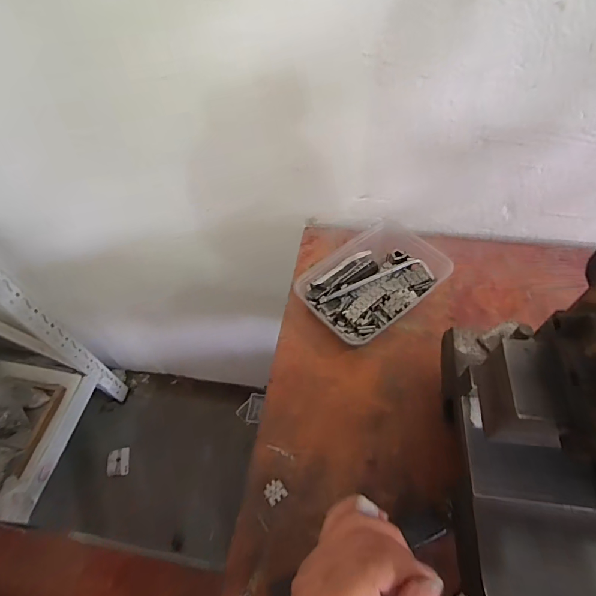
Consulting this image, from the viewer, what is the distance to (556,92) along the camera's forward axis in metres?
0.371

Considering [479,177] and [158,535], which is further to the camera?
[158,535]

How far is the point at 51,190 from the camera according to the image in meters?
0.604

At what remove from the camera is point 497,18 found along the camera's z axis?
32.5cm

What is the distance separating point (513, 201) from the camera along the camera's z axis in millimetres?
477

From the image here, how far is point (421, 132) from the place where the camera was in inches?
16.34

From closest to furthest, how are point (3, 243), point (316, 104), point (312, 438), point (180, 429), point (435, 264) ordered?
point (312, 438), point (316, 104), point (435, 264), point (3, 243), point (180, 429)

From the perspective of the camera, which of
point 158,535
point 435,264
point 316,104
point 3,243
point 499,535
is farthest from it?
point 158,535

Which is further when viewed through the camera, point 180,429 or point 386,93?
point 180,429

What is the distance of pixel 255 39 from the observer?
377mm

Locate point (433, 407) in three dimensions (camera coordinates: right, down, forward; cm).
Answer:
(13.6, 11.0, 37.8)

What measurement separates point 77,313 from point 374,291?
2.487 ft

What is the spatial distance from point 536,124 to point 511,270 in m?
0.167

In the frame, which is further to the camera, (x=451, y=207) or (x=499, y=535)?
(x=451, y=207)

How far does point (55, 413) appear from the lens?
91.8cm

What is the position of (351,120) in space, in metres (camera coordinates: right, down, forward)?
(0.060, -0.200, 0.424)

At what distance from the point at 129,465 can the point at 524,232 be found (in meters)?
1.112

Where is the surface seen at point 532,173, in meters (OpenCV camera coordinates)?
(0.273, -0.145, 0.440)

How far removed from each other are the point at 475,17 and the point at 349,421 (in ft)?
1.269

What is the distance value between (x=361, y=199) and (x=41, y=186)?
50.0 cm

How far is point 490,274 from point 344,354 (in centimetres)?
21.8

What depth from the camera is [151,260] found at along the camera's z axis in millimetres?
788

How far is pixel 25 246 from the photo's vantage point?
27.28 inches
